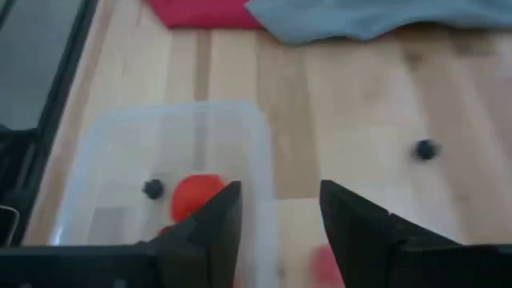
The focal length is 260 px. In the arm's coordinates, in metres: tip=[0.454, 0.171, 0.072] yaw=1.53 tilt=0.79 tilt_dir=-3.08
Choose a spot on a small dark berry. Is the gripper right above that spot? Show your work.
Small dark berry: pixel (426, 149)
Where the gripper would land: (283, 220)
Offset right in the picture ≈ 0.107 m
Offset up in the picture ≈ 0.047 m
Picture right, in the arm's axes = (cos(yaw), sin(yaw)) = (cos(1.53), sin(1.53)) = (0.041, 0.999)
Picture up, in the arm's axes = (-sin(yaw), cos(yaw)) = (-0.999, 0.041)
Move = offset right * picture right + offset up * picture up = 0.107 * (0.041, 0.999) + 0.047 * (-0.999, 0.041) = (-0.043, 0.109) m
Goal = tip + move = (0.454, 0.171) + (-0.043, 0.109) = (0.411, 0.280) m
Distance to move = sqrt((-0.043)^2 + 0.109^2) = 0.117 m
Lined up (within 0.02 m)? 0.117 >= 0.02, so no
